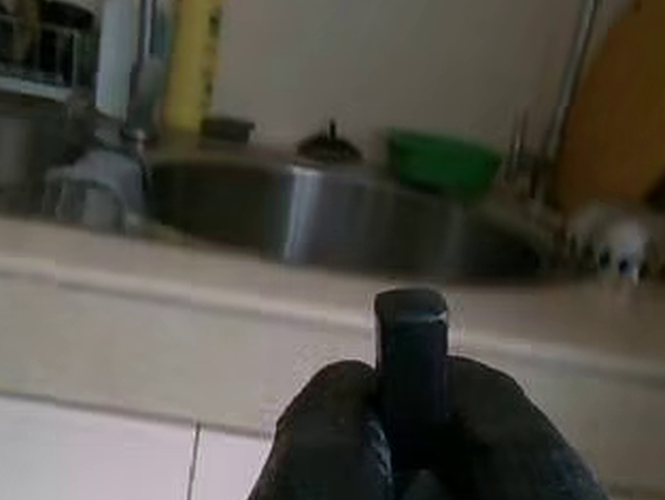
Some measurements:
<question>What is the longest dimension of the thin dark rod near (411, 345)?</question>
<answer>Around 1.7 centimeters, longest side.</answer>
